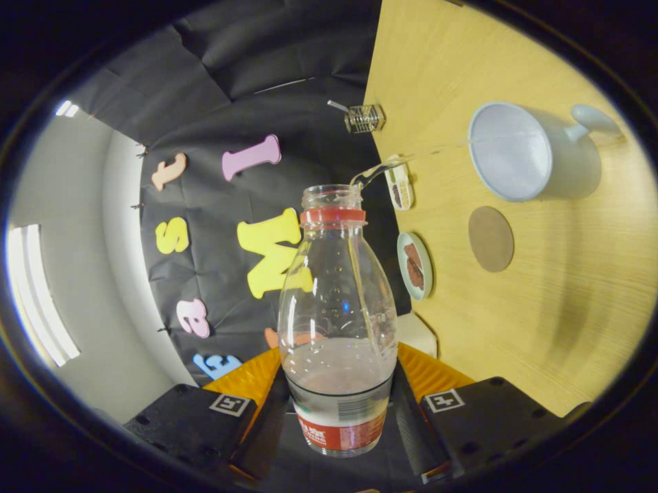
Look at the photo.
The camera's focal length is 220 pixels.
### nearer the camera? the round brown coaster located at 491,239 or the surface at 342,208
The surface at 342,208 is nearer.

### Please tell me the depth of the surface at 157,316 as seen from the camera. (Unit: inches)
The depth is 33.9 in.

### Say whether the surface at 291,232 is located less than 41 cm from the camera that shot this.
nope

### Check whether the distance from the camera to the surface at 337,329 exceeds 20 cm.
nope

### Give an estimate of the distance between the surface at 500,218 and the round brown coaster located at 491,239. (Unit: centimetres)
I get 4.3 cm.

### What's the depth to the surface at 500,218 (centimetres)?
Looks like 22.2 cm.

